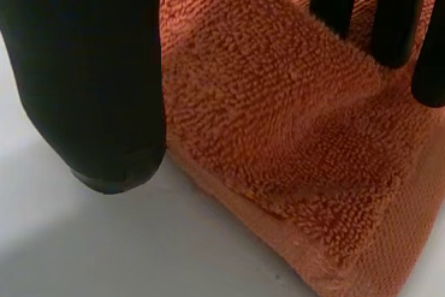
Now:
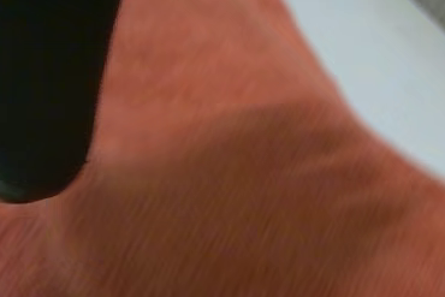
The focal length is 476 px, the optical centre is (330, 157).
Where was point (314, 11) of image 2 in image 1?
out of view
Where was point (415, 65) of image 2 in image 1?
out of view
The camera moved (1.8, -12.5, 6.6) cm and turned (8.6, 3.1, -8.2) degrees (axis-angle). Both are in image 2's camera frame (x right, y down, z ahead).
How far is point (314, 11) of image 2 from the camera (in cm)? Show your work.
Match in image 1: out of view, so can't triangulate
Estimated depth: about 42.8 cm
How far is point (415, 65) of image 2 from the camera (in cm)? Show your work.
Match in image 1: out of view, so can't triangulate
Estimated depth: about 48.1 cm
